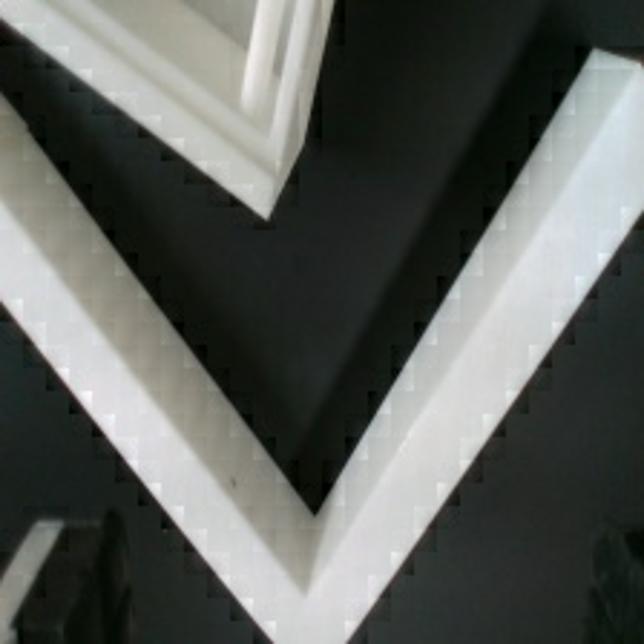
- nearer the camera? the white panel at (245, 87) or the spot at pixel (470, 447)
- the white panel at (245, 87)
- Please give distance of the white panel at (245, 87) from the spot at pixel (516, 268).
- roughly 88 millimetres
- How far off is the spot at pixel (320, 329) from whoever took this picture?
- Approximately 188 millimetres.
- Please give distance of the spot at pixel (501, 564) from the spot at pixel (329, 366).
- About 93 millimetres.
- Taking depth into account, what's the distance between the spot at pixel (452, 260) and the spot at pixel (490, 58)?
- Around 43 millimetres.
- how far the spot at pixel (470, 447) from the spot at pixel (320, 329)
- I get 64 millimetres.
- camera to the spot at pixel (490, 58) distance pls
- That's 159 millimetres.
